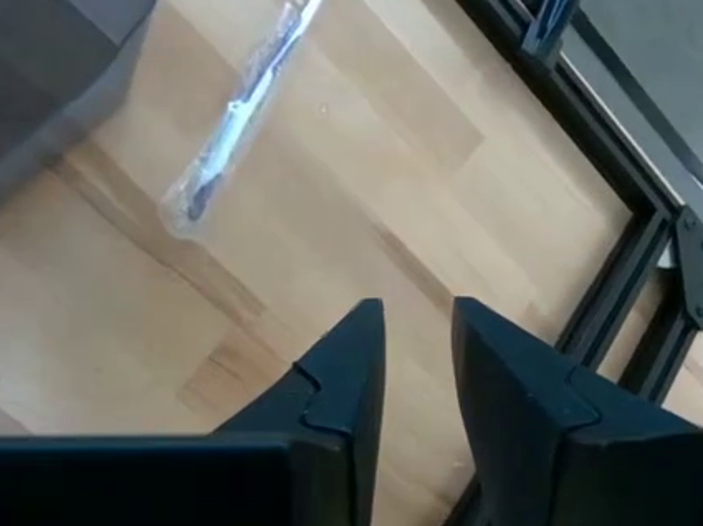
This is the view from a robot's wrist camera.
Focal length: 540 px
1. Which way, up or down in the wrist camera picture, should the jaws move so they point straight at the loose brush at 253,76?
Up, in the camera frame.
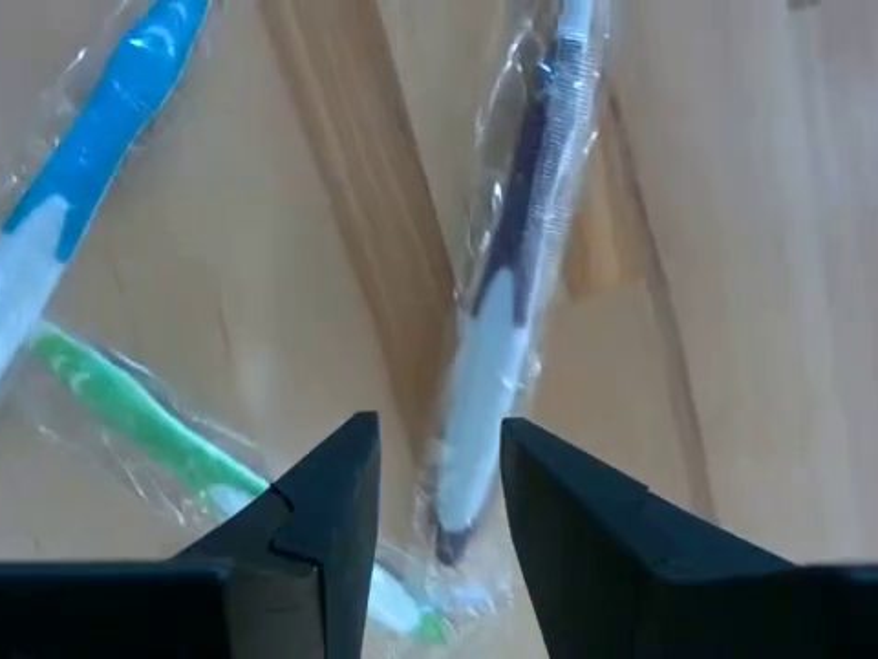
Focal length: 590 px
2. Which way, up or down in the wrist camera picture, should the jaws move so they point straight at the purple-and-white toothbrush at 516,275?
Up, in the camera frame.
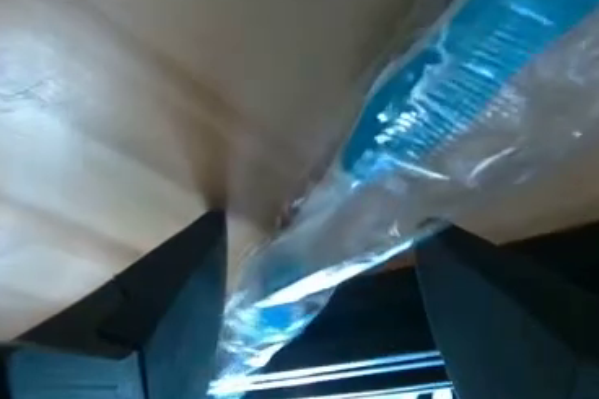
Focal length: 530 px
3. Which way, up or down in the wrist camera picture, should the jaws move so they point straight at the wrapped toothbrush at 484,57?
Up, in the camera frame.
